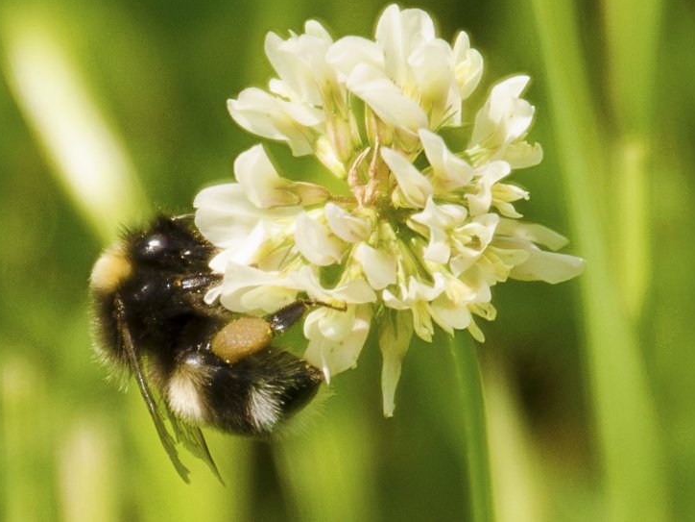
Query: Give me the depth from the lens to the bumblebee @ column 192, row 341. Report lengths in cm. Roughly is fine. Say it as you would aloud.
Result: Eight centimetres.
